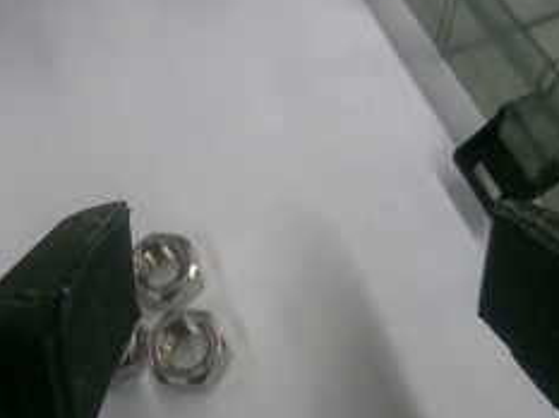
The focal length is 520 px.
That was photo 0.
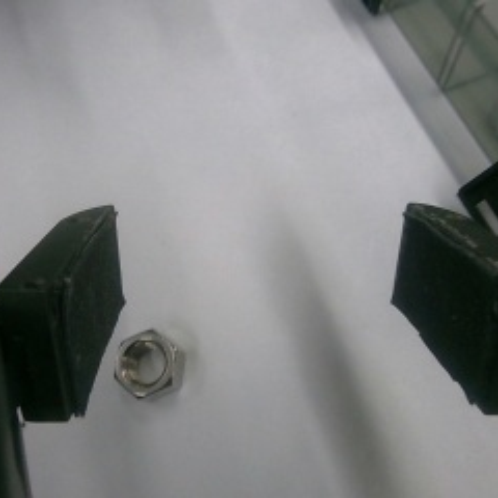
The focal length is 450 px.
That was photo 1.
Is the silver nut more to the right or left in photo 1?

left

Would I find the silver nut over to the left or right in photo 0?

left

